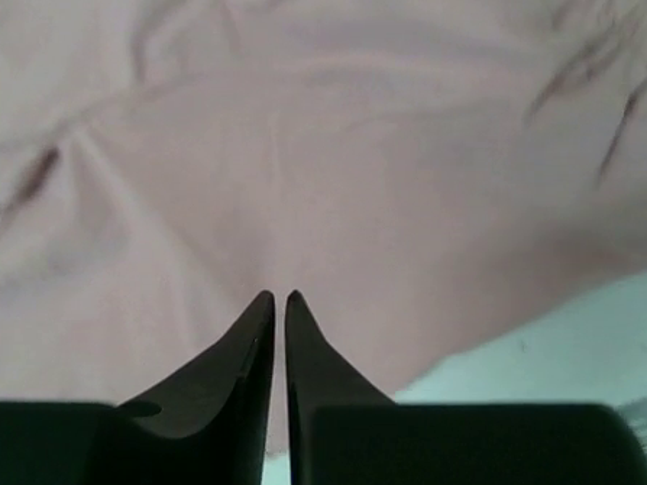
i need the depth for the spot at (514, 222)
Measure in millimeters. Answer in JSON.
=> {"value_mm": 273}
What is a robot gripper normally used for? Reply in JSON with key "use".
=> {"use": "grasping and holding objects"}
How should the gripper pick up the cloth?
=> Pinch a raised fold gently
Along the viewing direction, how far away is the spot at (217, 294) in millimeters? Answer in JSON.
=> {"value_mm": 340}
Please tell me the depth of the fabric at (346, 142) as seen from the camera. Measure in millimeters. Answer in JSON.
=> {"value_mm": 284}
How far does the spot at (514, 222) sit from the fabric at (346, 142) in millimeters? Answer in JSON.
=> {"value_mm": 90}
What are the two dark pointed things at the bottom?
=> Gripper fingers
